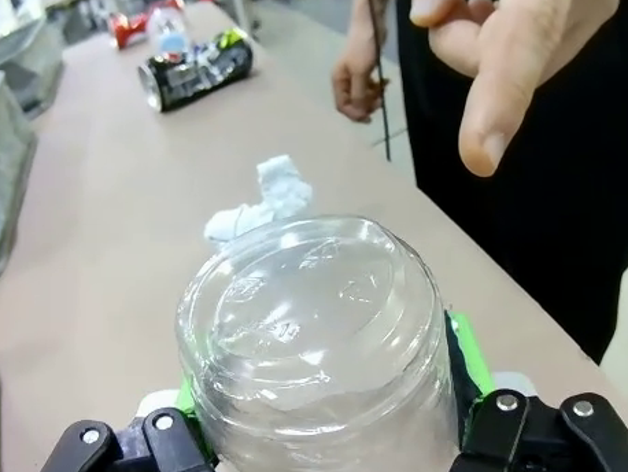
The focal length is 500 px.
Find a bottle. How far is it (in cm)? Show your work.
Position in the image: (311, 338)
Edge pixels: (189, 382), (448, 352)
Size in pixels = sqrt((448 - 189)^2 + (382 - 352)^2) = 261 px
Actual size: about 6.3 cm
Depth = focal length * actual size / size in pixels = 500 * 6.3 / 261 = 12.1 cm
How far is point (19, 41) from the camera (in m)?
0.735
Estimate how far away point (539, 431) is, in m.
0.091
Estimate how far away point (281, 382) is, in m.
0.108
